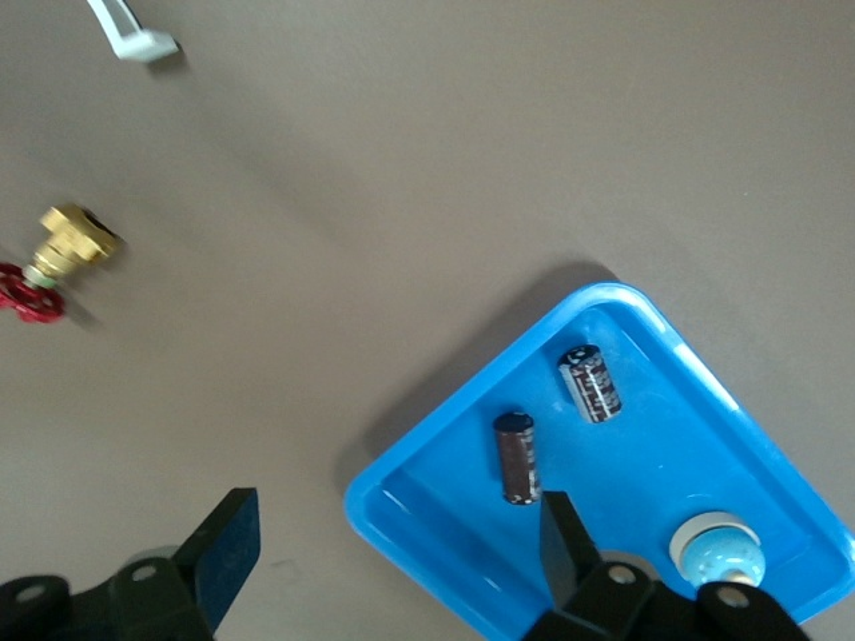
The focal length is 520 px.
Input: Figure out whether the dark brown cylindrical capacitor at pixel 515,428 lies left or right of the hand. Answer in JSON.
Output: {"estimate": "right"}
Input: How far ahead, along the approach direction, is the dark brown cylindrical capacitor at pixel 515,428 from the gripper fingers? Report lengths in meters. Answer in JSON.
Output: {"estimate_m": 0.192}
